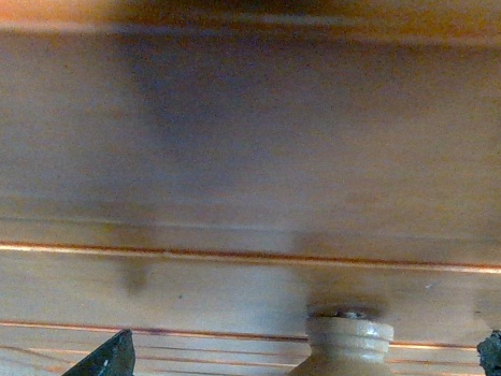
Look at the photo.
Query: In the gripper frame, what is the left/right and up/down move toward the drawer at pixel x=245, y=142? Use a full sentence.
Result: The in-plane displacement between the gripper axis and the drawer at pixel x=245, y=142 amounts to 1.0 cm to the left and 5.7 cm up.
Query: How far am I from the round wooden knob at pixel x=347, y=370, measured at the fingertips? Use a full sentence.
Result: The round wooden knob at pixel x=347, y=370 sits 2.0 cm from the gripper's fingertips.
